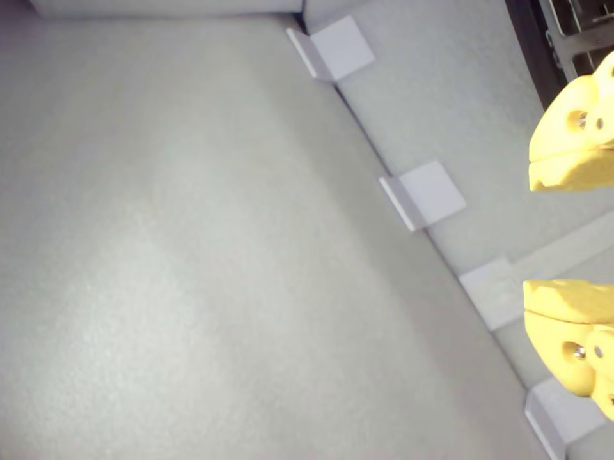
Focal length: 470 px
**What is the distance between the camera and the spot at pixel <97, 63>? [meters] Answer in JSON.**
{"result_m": 0.394}

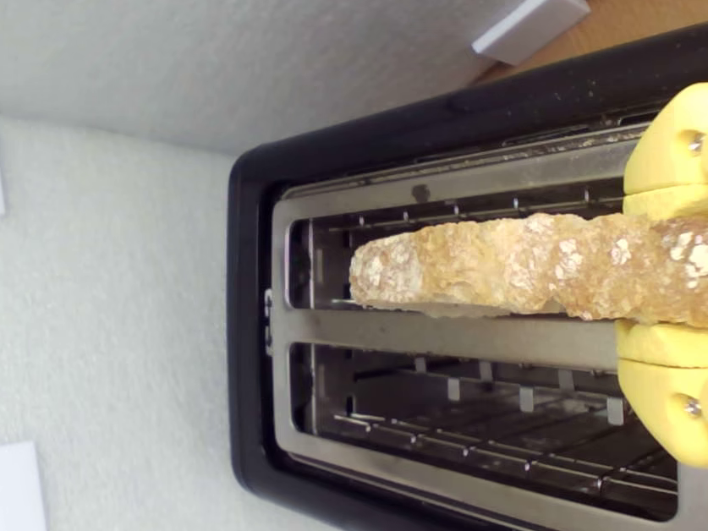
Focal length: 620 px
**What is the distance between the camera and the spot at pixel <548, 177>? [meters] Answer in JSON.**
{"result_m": 0.268}

